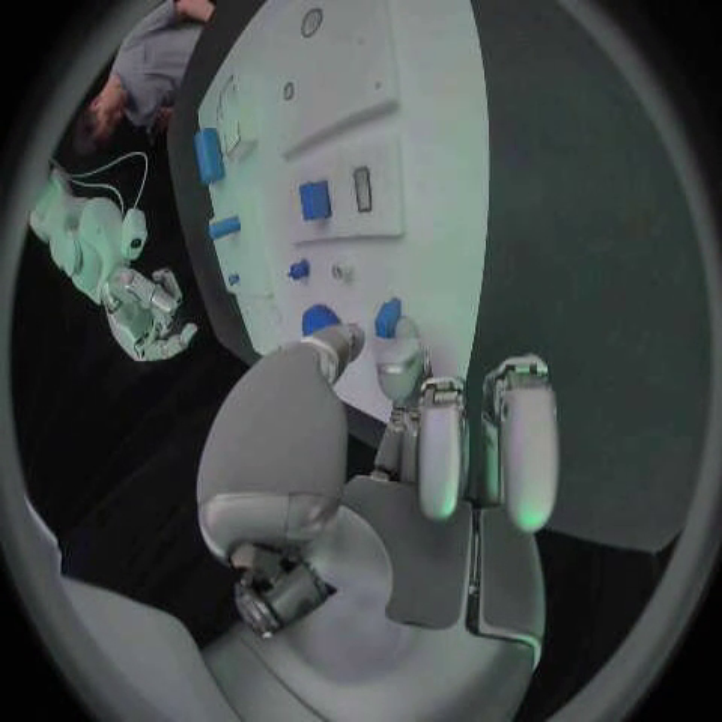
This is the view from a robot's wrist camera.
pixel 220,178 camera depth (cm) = 18.9
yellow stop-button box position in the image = No yellow stop-button box in this image
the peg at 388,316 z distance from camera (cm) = 14.8
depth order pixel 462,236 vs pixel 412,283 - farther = pixel 412,283
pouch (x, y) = No pouch in view
